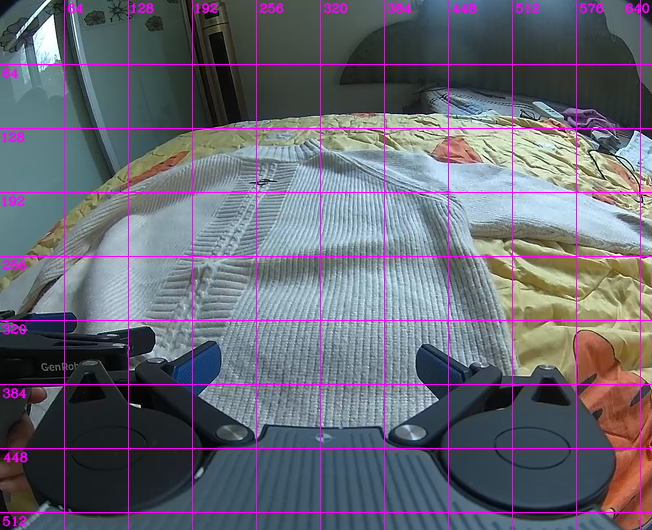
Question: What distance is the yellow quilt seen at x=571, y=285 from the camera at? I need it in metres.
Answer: 0.198 m

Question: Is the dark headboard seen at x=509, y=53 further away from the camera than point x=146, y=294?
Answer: yes

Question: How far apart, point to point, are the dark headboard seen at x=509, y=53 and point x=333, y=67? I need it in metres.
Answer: 0.897 m

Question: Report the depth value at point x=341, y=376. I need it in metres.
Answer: 0.176 m

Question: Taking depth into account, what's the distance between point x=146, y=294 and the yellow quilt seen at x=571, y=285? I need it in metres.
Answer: 0.386 m

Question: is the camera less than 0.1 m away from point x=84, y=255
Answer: no

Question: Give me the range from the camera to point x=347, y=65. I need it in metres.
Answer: 1.209 m

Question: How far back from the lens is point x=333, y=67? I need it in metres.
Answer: 1.236 m

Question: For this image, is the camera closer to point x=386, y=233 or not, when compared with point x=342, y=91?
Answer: yes

